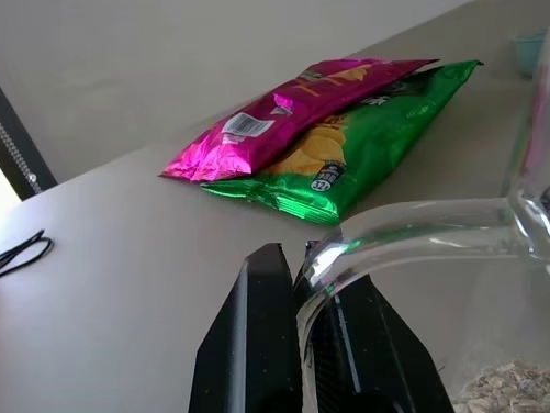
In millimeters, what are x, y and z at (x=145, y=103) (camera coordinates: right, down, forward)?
(-179, -142, 594)

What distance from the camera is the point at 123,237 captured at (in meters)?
0.326

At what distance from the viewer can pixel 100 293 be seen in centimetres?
27.0

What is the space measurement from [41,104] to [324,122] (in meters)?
0.408

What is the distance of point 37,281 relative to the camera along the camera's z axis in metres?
0.305

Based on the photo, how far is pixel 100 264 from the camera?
302 millimetres

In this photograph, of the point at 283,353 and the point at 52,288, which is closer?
the point at 283,353

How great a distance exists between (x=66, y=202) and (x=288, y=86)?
0.239 m

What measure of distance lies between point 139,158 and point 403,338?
17.05 inches

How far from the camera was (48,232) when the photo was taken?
369mm

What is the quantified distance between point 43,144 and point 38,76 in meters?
0.087

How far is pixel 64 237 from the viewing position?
0.353 metres

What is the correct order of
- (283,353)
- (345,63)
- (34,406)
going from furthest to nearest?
(345,63), (34,406), (283,353)

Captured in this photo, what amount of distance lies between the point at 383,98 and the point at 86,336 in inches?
10.55

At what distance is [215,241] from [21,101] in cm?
40.2

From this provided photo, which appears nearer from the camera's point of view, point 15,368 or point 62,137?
point 15,368

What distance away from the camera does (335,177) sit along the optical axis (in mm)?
264

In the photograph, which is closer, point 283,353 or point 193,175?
point 283,353

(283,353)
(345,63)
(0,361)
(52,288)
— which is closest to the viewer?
(283,353)

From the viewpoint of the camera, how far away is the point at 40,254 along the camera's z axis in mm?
333

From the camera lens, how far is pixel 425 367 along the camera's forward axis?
0.064 metres

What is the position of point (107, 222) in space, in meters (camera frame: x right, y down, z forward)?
(-0.140, 0.013, 0.355)

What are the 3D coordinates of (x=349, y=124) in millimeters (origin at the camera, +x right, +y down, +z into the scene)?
(51, -56, 305)
